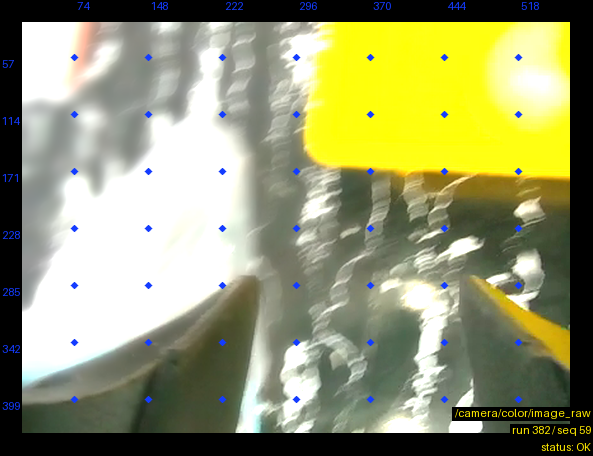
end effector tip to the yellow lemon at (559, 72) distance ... 15.4 centimeters
